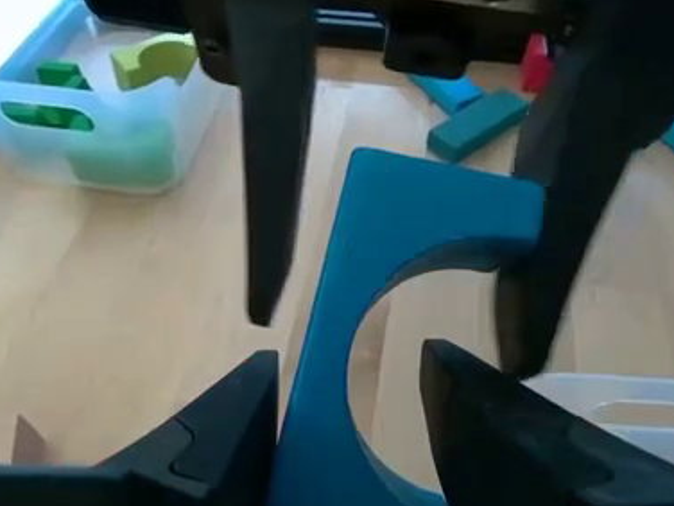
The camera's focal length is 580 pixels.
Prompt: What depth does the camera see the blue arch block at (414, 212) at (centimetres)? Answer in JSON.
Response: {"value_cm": 9.1}

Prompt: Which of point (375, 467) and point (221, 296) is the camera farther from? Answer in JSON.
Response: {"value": "point (221, 296)"}

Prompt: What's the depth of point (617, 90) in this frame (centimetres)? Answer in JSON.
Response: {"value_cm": 10.6}

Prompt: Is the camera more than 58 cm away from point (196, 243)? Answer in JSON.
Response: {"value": false}

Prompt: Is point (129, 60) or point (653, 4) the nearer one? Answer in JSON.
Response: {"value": "point (653, 4)"}

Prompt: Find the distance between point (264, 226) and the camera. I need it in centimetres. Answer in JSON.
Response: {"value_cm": 10.0}

